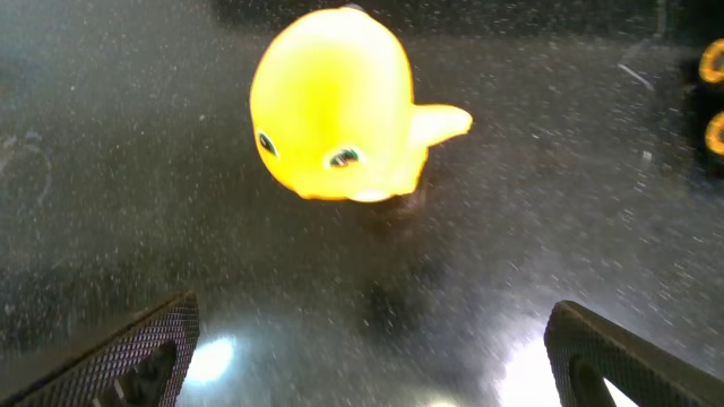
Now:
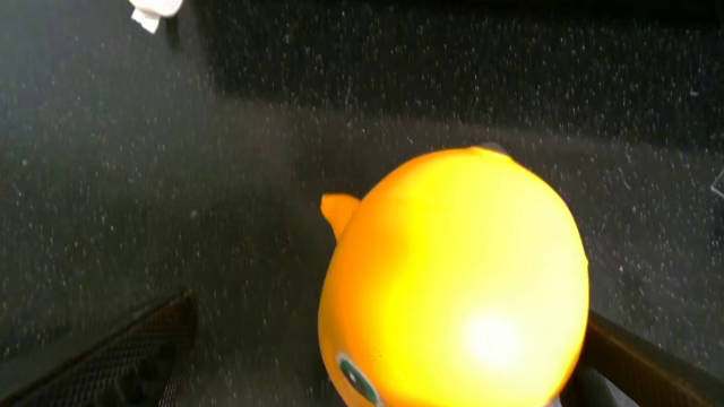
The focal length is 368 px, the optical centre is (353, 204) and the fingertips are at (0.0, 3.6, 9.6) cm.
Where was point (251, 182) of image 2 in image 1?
[244, 89]
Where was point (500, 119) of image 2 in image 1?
[445, 20]
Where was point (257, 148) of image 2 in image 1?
[246, 62]
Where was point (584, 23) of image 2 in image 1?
out of view
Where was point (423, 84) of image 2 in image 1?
out of view
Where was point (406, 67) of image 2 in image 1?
out of view
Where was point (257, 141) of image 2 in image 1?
[246, 56]
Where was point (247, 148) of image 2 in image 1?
[238, 62]
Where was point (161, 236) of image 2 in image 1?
[178, 136]
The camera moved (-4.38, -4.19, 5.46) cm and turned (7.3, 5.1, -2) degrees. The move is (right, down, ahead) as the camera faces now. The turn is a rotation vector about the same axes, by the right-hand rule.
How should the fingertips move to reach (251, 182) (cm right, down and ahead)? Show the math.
Match in image 1: (244, 89)
Lens distortion: small
Corrected for the turn = (244, 89) rotated by (-7.3, -5.1, 2) degrees = (215, 132)
Disparity in y = 132 - 182 = -50 px
Pixels from centre = 132 - 204 = -72 px
Depth = (focal length * move down - pixels from centre * move ahead) / disparity = (368 * (-4.19) - (-72) * 5.46) / (-50) = (-1541.92 - (-393.12)) / (-50) = -1148.8 / (-50) = 23.0 cm
Right of the camera = (x - centre x) * depth / focal length = (251 - 353) * 23.0 / 368 = -6.4 cm
Down from the camera = (y - centre y) * depth / focal length = (182 - 204) * 23.0 / 368 = -1.4 cm
Offset = (right, down, depth) - fingertips = (-6.4, -1.4, 23.0) - (0.0, 3.6, 9.6) = (-6.4, -5.0, 13.4) cm
Would the fingertips close on that exact spot? no
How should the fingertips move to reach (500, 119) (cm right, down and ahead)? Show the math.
Match in image 1: (445, 20)
Lens distortion: small
Corrected for the turn = (445, 20) rotated by (-7.3, -5.1, 2) degrees = (412, 81)
Disparity in x = 412 - 500 = -88 px
Pixels from centre = 412 - 353 = 59 px
Depth = (focal length * move right - pixels from centre * move ahead) / disparity = (368 * (-4.38) - 59 * 5.46) / (-88) = (-1611.84 - 322.14) / (-88) = -1933.98 / (-88) = 22.0 cm
Right of the camera = (x - centre x) * depth / focal length = (500 - 353) * 22.0 / 368 = 8.8 cm
Down from the camera = (y - centre y) * depth / focal length = (119 - 204) * 22.0 / 368 = -5.1 cm
Offset = (right, down, depth) - fingertips = (8.8, -5.1, 22.0) - (0.0, 3.6, 9.6) = (8.8, -8.7, 12.4) cm
Would the fingertips close on that exact spot? no
